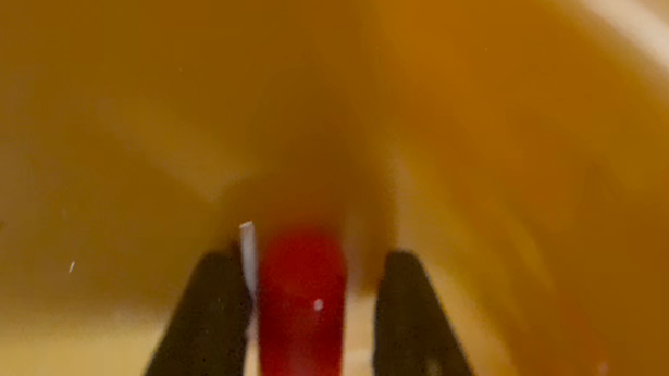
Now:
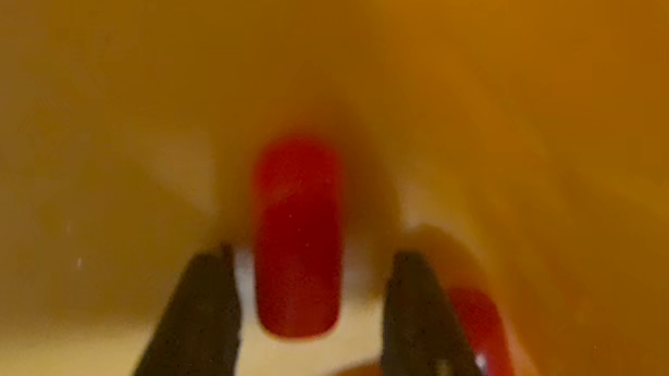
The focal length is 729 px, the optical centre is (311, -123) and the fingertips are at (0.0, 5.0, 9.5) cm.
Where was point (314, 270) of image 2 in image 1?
[325, 358]
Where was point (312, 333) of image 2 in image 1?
out of view
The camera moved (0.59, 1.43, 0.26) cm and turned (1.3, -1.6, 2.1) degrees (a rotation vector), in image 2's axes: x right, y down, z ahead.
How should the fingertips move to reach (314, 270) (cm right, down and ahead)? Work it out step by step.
In image 1: (325, 358)
Lens distortion: small
Corrected for the turn = (325, 358) rotated by (-1.3, 1.6, -2.1) degrees = (364, 382)
Disparity in y = 382 - 270 = 112 px
Pixels from centre = 382 - (-123) = 505 px
Depth = (focal length * move down - pixels from centre * move ahead) / disparity = (729 * 1.43 - 505 * 0.26) / 112 = (1042.47 - 131.3) / 112 = 911.17 / 112 = 8.1 cm
Right of the camera ≈ 0.0 cm
Down from the camera ≈ 4.1 cm
From the fingertips = (right, down, depth) - fingertips = (0.0, 4.1, 8.1) - (0.0, 5.0, 9.5) = (0.0, -0.9, -1.4) cm
Would closing now pinch that exact spot? maybe
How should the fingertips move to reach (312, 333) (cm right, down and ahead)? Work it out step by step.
In image 1: out of view, so can't triangulate
Depth ≈ 9.1 cm
Right of the camera ≈ 0.0 cm
Down from the camera ≈ 5.3 cm
From the fingertips = (right, down, depth) - fingertips = (0.0, 5.3, 9.1) - (0.0, 5.0, 9.5) = (0.0, 0.3, -0.4) cm
Would closing now pinch that exact spot? yes
